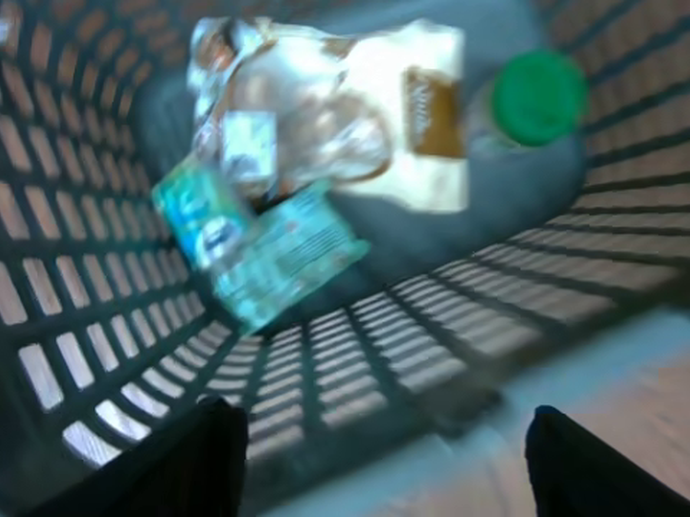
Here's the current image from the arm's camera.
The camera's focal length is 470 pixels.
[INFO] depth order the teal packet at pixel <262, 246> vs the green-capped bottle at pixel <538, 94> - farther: the teal packet
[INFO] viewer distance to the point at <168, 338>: 0.30 meters
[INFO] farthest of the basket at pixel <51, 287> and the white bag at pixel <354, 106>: the white bag
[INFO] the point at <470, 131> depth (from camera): 0.38 meters
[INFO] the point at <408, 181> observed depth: 0.39 meters
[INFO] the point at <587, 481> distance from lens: 0.07 meters
